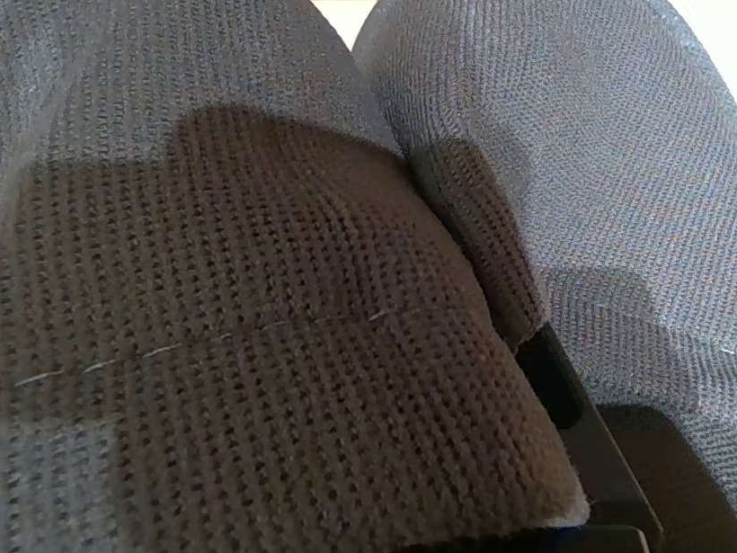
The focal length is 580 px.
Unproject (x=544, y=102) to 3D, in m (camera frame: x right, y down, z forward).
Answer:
(0.040, -0.039, 0.127)

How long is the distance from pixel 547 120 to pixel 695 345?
0.186 feet

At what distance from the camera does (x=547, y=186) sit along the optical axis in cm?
12.1

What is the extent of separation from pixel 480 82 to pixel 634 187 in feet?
0.135

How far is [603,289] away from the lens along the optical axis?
0.378 ft

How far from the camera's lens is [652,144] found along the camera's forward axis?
127mm

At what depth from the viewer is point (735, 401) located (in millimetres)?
104

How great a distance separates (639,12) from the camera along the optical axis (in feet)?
0.463

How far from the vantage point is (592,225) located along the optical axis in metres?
0.120

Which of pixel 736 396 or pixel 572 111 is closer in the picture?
pixel 736 396

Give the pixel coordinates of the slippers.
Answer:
(410, 240)

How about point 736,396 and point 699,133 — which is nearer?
point 736,396

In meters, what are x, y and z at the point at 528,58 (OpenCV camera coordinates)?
(0.037, -0.050, 0.129)

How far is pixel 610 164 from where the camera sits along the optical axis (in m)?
0.125

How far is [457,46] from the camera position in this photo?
0.397 feet

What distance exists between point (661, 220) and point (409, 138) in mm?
58
